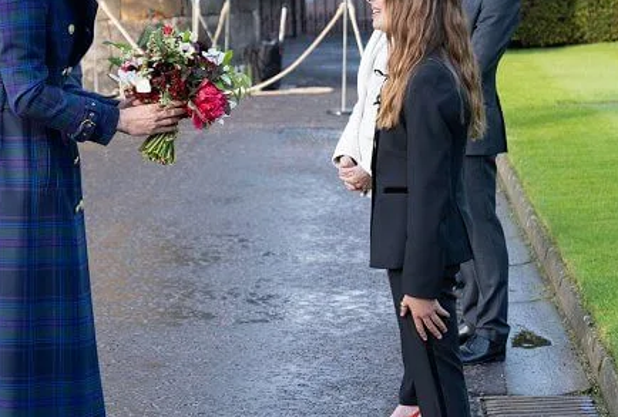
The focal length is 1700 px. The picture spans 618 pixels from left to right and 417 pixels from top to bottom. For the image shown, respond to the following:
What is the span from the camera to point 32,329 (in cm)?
494

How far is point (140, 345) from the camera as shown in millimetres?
7940

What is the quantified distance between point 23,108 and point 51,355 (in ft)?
2.43

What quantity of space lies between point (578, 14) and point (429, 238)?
67.2 ft

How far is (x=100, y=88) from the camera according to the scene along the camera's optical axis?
20.4 metres

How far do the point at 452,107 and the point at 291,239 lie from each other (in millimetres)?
5831

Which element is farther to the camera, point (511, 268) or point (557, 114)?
point (557, 114)

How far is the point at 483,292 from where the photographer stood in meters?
7.45

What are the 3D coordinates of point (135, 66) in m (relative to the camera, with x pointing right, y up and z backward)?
(-0.52, 0.43, -5.07)

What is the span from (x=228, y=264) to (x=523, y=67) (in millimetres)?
12002

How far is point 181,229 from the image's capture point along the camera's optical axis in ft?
36.3

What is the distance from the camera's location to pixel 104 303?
8.87 metres

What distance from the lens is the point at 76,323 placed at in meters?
5.01

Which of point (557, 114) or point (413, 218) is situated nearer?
point (413, 218)

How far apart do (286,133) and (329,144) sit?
0.98 m

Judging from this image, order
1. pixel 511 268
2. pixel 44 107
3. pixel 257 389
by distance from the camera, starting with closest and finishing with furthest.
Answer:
pixel 44 107 → pixel 257 389 → pixel 511 268

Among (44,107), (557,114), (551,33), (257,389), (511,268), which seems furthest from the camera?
(551,33)

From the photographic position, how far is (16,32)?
478 cm

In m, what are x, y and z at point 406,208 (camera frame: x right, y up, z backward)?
(0.28, 0.00, -4.97)

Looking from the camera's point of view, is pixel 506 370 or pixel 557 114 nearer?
pixel 506 370

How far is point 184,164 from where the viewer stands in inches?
557

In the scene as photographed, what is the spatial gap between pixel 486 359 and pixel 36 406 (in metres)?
2.98

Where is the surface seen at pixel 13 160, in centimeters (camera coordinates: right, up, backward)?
(-86, 14, -492)
